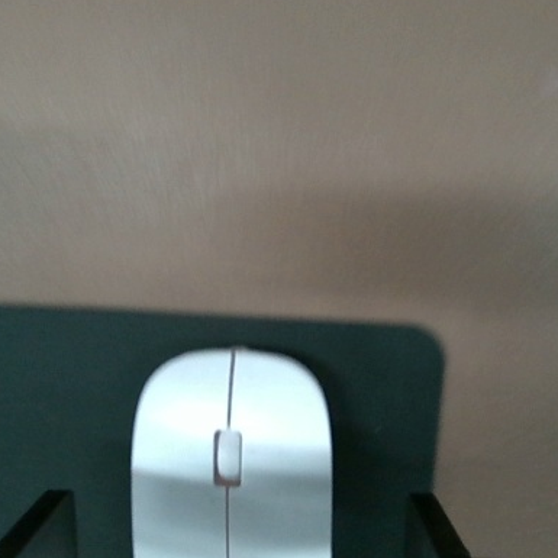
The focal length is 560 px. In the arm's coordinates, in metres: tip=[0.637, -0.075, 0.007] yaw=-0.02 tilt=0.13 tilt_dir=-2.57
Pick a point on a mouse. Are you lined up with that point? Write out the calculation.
Mouse: at (229, 502)
Spot straight below the gripper: (240, 524)
Gap right in the image ≈ -0.002 m
Gap up in the image ≈ 0.011 m
Image right, in the arm's axes = (cos(yaw), sin(yaw)) = (cos(-0.02), sin(-0.02)) = (1.000, -0.020)
Image up, in the arm's axes = (-sin(yaw), cos(yaw)) = (0.020, 1.000)
Move = gap right × image right + gap up × image up = -0.002 × (1.000, -0.020) + 0.011 × (0.020, 1.000) = (-0.002, 0.011) m
Target = tip + move = (0.637, -0.075) + (-0.002, 0.011) = (0.635, -0.064) m
Length of the move = √((-0.002)² + 0.011²) = 0.011 m
Lined up (within 0.02 m)? 0.011 < 0.02, so yes
